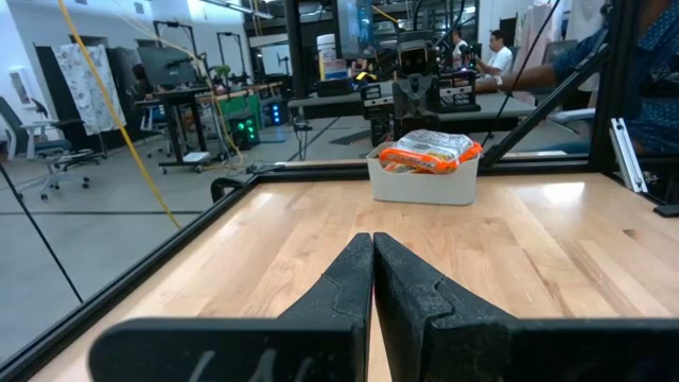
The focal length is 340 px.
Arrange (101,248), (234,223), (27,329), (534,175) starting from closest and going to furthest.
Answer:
(234,223) → (534,175) → (27,329) → (101,248)

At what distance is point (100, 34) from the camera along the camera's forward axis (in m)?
4.73

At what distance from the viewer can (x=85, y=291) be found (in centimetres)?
188.4

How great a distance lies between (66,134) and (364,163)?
5683 mm

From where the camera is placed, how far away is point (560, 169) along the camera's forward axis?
0.68 metres

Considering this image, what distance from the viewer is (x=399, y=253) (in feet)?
0.29

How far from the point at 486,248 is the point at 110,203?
12.261ft

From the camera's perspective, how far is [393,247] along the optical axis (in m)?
0.09

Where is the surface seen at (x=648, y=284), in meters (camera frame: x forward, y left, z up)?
(0.351, -0.317, -0.093)

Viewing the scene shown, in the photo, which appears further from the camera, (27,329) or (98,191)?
(98,191)

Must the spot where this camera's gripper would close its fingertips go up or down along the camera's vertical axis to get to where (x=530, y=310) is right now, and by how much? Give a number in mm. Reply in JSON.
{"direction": "down", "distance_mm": 94}

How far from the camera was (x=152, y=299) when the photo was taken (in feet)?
1.35

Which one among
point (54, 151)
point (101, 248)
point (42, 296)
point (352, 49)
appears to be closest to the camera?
point (352, 49)

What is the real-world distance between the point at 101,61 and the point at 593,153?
5.61 metres

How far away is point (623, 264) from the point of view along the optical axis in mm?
388

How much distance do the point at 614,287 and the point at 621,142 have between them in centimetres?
38.5

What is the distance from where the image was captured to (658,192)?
654mm

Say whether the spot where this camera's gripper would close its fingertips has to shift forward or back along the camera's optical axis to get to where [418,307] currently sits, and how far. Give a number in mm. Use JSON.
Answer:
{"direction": "back", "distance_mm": 45}

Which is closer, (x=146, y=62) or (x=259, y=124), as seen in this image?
(x=146, y=62)

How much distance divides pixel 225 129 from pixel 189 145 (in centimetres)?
56.9

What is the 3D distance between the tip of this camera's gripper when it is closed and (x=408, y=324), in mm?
40

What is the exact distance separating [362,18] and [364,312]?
1218 millimetres

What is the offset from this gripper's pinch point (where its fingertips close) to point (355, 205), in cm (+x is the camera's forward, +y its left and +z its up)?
(52.1, -1.5, -0.1)

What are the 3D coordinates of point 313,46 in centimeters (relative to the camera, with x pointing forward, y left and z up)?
(120.2, 10.1, 52.1)

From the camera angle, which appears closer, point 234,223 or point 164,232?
point 234,223

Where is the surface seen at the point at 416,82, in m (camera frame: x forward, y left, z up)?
(0.538, -0.116, 0.176)

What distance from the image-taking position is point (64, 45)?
15.971 feet
